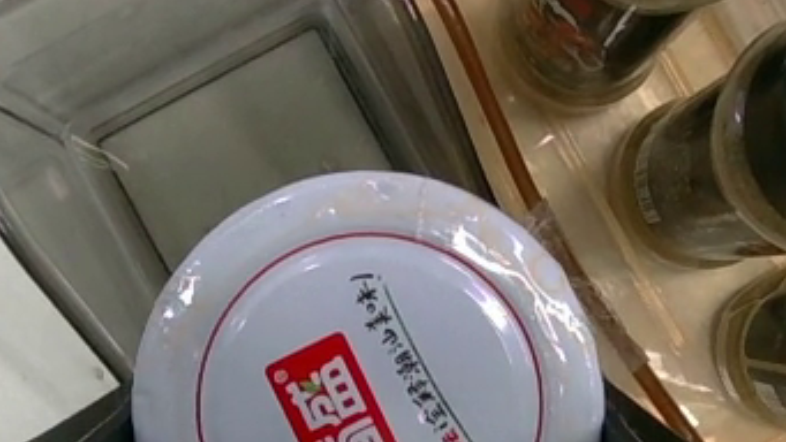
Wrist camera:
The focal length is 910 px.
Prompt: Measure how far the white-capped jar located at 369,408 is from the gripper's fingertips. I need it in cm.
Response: 3.3 cm

